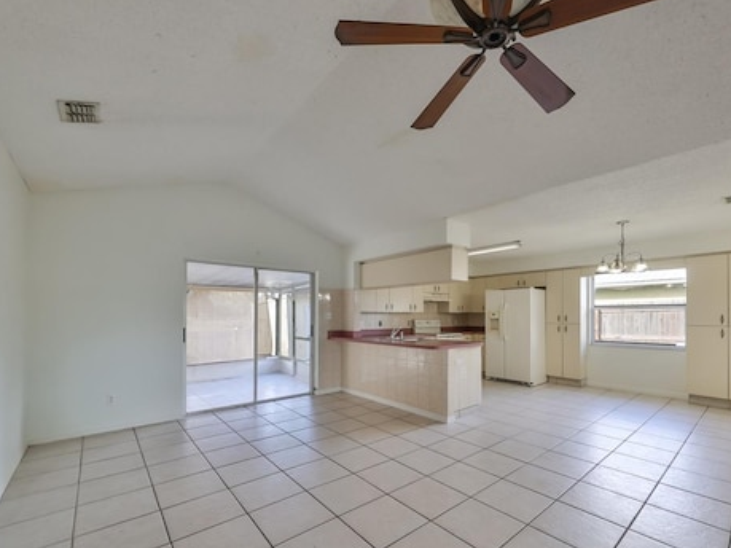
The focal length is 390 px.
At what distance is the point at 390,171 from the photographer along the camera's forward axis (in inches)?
154

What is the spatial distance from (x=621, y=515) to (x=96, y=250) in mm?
5459

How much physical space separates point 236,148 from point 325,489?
125 inches

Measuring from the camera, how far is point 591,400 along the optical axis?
17.4 ft

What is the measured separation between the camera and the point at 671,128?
2.38m

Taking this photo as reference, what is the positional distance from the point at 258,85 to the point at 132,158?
1816mm

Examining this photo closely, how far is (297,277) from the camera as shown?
6.45 meters

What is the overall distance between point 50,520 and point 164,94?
2830 millimetres

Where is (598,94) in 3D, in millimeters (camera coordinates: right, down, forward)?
(1488, -1142, 2290)

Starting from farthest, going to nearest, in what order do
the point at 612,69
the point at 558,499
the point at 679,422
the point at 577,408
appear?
the point at 577,408
the point at 679,422
the point at 558,499
the point at 612,69

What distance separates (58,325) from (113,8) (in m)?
3.80

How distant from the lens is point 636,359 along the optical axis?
568 cm

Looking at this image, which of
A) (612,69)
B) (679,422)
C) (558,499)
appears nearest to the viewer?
(612,69)

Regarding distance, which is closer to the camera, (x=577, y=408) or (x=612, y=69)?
(x=612, y=69)

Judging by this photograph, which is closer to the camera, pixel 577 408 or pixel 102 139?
pixel 102 139

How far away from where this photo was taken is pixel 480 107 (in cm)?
270

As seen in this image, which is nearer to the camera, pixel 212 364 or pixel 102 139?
pixel 102 139

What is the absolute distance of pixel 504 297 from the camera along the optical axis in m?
6.78

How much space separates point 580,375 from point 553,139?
192 inches

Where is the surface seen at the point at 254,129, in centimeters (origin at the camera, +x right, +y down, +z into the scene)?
(-94, -127, 357)

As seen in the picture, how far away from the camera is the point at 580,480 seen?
2.91 meters

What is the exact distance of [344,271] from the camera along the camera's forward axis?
666 centimetres

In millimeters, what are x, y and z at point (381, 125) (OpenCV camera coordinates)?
(156, -1221, 3184)
